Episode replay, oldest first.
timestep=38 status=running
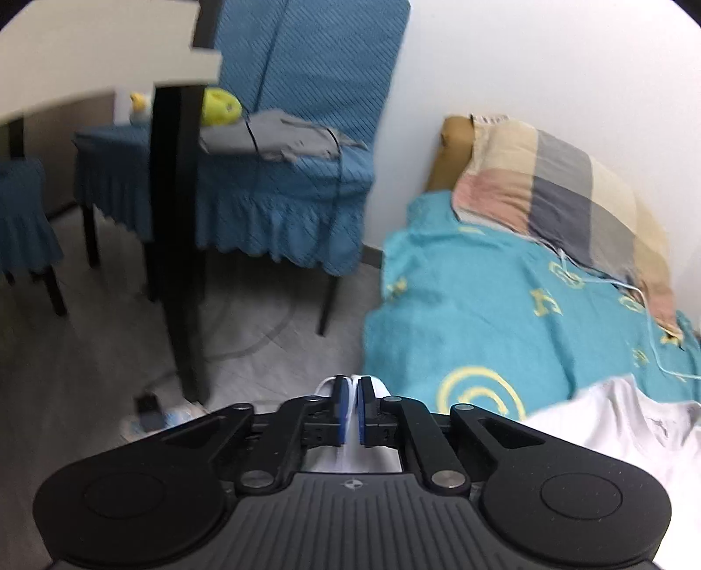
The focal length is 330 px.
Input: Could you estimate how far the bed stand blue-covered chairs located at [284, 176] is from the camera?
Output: 56.9 centimetres
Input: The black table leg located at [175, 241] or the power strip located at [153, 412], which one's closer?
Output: The black table leg
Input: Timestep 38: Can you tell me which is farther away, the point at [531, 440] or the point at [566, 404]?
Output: The point at [566, 404]
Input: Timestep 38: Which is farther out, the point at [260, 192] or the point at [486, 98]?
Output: The point at [486, 98]
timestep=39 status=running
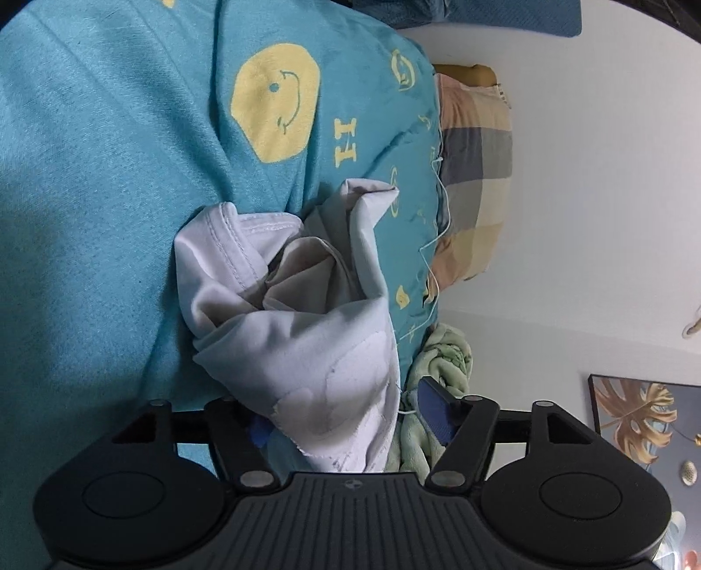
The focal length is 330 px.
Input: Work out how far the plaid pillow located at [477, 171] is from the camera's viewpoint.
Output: 90.9 centimetres
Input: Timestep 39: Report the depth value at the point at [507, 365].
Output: 131.6 centimetres
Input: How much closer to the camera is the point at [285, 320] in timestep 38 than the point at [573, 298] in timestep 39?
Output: 49.7 centimetres
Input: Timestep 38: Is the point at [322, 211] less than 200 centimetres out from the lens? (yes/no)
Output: Yes
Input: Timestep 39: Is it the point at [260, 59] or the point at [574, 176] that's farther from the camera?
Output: The point at [574, 176]
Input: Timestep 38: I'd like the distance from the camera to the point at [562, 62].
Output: 60.9 centimetres
